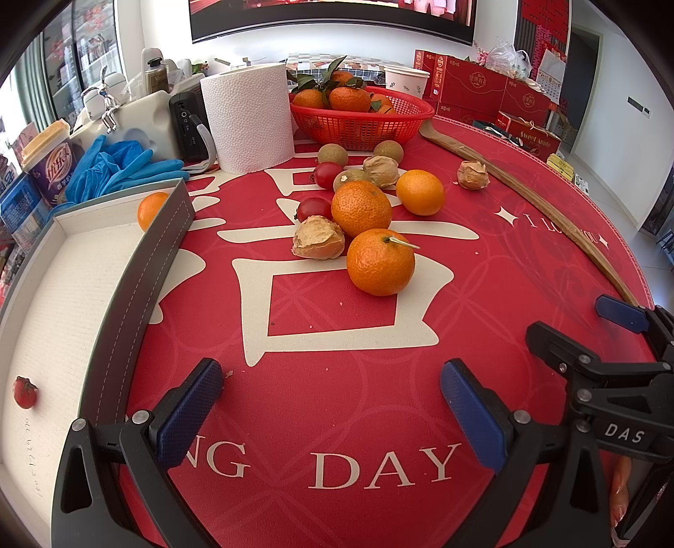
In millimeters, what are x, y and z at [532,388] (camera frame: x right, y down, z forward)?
(110, 54, 101)

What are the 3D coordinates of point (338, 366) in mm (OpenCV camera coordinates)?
(3, 35, 114)

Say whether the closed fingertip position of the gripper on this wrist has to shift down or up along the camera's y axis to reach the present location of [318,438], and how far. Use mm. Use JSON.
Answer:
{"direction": "down", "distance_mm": 28}

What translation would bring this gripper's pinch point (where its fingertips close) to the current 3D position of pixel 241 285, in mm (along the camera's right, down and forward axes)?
(-50, -36, 10)

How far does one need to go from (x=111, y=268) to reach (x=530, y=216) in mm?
368

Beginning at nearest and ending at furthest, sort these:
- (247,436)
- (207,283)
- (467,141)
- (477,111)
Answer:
(247,436), (207,283), (467,141), (477,111)

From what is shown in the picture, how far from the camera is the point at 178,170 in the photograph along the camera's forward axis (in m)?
0.201

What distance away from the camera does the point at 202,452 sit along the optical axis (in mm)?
87

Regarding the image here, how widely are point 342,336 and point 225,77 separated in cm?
20.6

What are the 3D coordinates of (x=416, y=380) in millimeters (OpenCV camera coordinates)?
(40, 43, 109)

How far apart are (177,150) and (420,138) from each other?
29.2cm

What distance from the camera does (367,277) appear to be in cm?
12.0

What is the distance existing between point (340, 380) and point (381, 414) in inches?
0.94

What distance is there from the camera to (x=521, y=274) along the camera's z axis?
0.147 m

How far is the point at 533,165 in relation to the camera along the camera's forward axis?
0.913 feet

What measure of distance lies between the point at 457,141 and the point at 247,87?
9.95 inches

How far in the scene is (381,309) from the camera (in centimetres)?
13.2

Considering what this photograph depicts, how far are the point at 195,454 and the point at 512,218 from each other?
28.0 cm

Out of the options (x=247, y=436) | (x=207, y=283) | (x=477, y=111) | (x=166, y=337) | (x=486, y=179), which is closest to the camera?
(x=247, y=436)

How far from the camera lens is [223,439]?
9.2 centimetres

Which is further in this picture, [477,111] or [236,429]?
[477,111]

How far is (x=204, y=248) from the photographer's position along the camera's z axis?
0.157 meters

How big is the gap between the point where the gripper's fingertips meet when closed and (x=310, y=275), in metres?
0.046

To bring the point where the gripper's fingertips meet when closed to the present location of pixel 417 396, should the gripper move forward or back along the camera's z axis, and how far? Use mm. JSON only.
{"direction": "back", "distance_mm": 26}

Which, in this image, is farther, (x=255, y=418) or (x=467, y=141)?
(x=467, y=141)

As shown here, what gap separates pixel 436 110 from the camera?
1056mm

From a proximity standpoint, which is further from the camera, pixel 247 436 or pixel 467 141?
pixel 467 141
